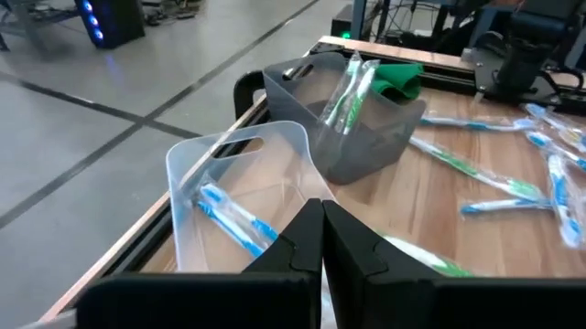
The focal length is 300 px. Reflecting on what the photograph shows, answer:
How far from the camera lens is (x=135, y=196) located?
1448 mm

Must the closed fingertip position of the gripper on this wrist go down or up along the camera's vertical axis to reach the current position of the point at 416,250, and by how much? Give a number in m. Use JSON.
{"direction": "down", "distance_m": 0.063}

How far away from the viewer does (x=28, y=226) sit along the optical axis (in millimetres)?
1312

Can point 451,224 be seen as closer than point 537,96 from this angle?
Yes

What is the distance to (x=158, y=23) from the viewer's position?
3402 millimetres

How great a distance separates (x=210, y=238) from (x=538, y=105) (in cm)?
55.5

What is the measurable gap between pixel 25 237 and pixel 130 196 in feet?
1.421

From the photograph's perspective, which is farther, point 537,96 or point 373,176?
point 537,96

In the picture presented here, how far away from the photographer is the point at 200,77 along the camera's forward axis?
243.3 centimetres

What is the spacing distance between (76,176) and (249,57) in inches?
69.76

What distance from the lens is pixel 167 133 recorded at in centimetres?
184.5

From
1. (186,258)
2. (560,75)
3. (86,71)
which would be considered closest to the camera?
(186,258)

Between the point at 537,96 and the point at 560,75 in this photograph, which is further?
the point at 560,75

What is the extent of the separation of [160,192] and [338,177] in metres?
1.338

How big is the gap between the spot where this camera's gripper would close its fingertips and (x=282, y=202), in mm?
231

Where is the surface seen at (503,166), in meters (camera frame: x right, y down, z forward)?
(0.279, 0.000, 0.393)

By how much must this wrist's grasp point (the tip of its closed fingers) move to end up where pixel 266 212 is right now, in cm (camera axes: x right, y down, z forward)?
(-4.1, 3.1, 21.9)

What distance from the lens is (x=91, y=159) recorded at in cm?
165.5

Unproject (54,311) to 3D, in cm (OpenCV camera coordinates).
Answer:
(-19.6, 11.8, 23.9)

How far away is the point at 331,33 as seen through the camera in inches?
81.37

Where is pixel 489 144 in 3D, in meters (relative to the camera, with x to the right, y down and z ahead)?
(0.284, -0.032, 0.429)

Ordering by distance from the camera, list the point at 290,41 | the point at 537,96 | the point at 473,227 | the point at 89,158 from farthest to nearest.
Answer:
the point at 290,41
the point at 89,158
the point at 537,96
the point at 473,227

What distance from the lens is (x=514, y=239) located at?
0.308m

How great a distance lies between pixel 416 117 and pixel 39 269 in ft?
4.865

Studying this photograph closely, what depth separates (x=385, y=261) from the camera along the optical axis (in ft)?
0.206

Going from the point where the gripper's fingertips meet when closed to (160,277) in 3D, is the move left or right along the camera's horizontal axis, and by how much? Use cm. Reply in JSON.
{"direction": "left", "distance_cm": 2.6}

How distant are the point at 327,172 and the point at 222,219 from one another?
12.6 cm
